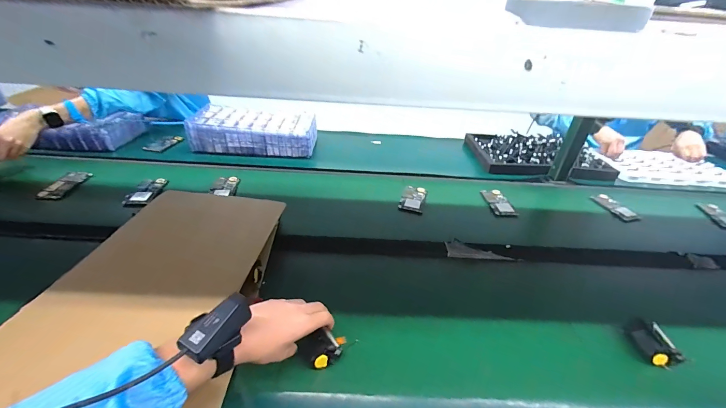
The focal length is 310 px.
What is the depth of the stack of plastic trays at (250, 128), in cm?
106.2
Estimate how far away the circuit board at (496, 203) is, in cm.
89.1
